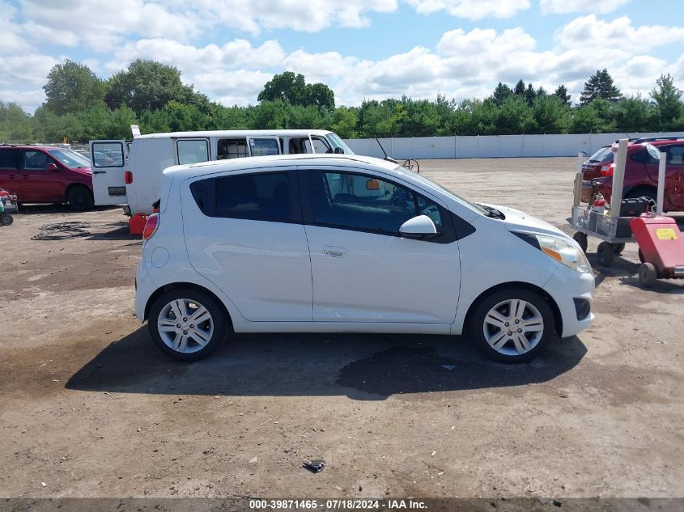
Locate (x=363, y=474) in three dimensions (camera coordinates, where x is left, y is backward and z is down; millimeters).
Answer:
(-134, -3488, 1343)

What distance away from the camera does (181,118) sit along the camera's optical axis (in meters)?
51.9

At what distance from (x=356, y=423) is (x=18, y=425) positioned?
8.26ft

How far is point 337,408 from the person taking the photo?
4.33 meters

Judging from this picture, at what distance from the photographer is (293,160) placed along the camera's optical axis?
17.1 feet

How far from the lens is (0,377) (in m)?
5.10

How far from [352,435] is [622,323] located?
3.67 meters

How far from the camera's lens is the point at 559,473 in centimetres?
344

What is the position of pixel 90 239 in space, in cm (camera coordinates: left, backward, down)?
(526, -1186, -34)

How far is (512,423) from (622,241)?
208 inches

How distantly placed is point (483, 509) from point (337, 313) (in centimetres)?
229

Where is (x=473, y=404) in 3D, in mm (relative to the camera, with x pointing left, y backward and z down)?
(-997, -4316, 1132)

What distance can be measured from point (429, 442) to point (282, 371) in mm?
1658

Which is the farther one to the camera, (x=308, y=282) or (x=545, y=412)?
(x=308, y=282)

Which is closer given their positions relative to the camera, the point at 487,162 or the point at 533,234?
the point at 533,234

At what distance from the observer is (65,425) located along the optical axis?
13.8ft

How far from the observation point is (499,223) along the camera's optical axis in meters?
5.02

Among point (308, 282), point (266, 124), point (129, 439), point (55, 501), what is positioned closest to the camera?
point (55, 501)

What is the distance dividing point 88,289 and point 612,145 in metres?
10.6

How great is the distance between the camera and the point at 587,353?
207 inches

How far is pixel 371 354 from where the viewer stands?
17.4ft

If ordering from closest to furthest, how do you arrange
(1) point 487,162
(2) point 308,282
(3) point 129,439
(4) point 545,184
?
(3) point 129,439 < (2) point 308,282 < (4) point 545,184 < (1) point 487,162

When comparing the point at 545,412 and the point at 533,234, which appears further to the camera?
the point at 533,234
